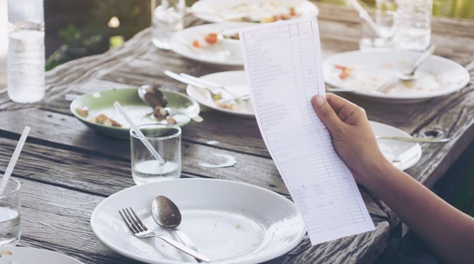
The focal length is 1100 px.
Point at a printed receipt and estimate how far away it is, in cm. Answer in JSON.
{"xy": [301, 127], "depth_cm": 146.0}
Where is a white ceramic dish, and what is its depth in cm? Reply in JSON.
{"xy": [210, 50], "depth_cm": 232.5}
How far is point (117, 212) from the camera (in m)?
1.489
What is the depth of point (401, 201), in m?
1.540
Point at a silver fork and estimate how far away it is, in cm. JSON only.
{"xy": [148, 233], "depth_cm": 145.4}
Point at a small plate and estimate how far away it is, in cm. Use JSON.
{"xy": [131, 108], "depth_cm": 190.6}
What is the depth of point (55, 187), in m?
1.599
